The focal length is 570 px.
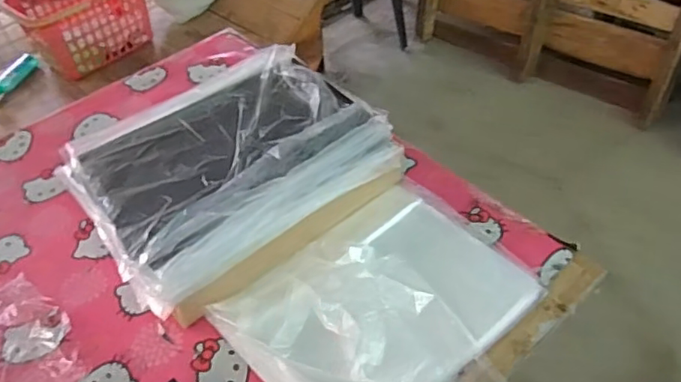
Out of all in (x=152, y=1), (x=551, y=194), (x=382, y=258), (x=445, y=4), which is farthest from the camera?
(x=445, y=4)

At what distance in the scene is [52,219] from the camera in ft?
2.962

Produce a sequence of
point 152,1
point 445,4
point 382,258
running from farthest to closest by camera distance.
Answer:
point 445,4 → point 152,1 → point 382,258

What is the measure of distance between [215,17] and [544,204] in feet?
4.057

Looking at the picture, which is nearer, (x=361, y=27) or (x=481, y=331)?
(x=481, y=331)

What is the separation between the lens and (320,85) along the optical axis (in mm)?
857

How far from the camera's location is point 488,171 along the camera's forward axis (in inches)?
70.01

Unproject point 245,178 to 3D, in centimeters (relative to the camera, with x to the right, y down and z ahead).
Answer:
(-12.2, -1.6, 73.9)

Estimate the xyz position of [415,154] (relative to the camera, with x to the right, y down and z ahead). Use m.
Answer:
(0.122, -0.059, 0.925)

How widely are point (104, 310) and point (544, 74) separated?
1818 mm

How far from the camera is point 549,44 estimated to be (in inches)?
79.04

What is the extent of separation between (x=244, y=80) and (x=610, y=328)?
1.032m

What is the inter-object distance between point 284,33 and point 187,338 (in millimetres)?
1285

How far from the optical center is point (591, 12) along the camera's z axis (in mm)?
1923

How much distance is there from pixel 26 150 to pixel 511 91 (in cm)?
157.5

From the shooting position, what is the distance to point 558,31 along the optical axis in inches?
77.87

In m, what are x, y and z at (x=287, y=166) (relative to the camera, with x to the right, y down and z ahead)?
(-0.069, -0.032, 0.753)

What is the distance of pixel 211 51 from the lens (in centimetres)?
118.1

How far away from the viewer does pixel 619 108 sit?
76.54 inches

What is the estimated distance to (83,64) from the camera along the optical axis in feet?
5.777

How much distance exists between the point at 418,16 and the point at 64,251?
1814 millimetres

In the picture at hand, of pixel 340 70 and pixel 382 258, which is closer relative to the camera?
pixel 382 258
